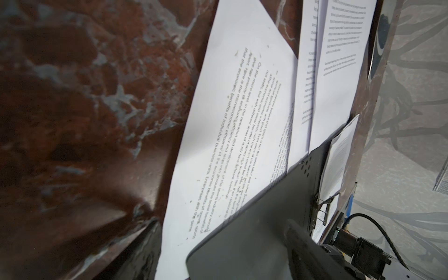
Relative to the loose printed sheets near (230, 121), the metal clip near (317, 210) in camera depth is farther.
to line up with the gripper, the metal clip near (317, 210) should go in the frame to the left.
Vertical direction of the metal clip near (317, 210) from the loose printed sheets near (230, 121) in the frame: down
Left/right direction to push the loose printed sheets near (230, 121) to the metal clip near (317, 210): right.
